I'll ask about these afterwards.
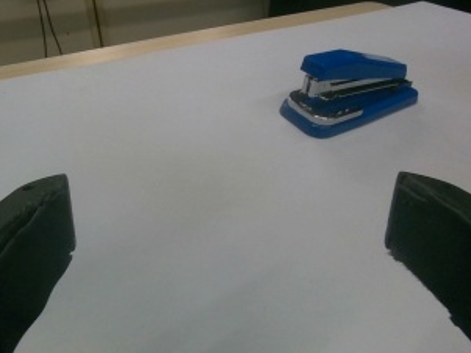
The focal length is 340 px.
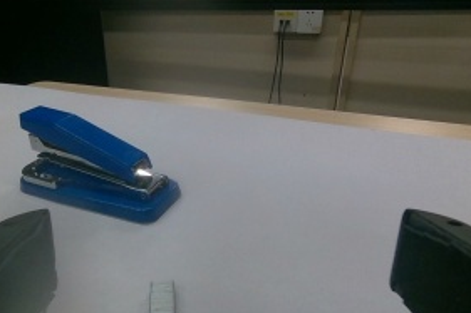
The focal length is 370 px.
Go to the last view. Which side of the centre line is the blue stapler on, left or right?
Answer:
left
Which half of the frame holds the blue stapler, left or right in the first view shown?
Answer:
right
